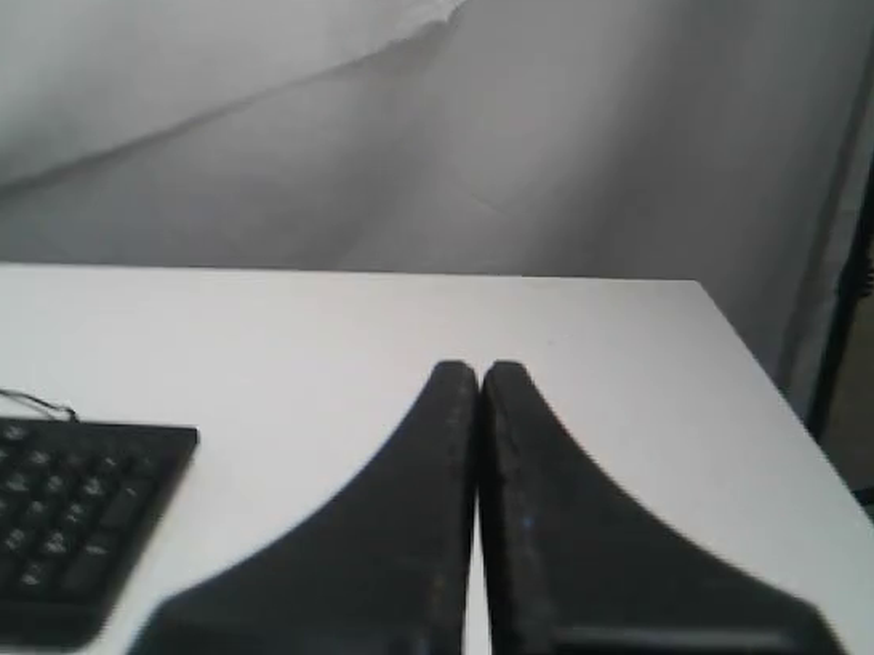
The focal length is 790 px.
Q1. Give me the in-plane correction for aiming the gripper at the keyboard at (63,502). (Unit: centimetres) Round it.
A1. left by 21; down by 19

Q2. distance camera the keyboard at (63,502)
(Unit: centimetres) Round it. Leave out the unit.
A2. 41

